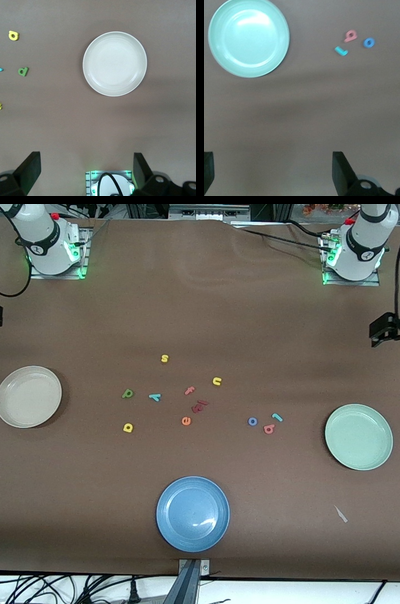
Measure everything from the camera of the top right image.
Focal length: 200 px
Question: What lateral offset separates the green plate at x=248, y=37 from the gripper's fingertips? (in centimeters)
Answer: Maybe 8.6 cm to the left.

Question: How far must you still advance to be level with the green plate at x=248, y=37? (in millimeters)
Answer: The green plate at x=248, y=37: 360 mm.

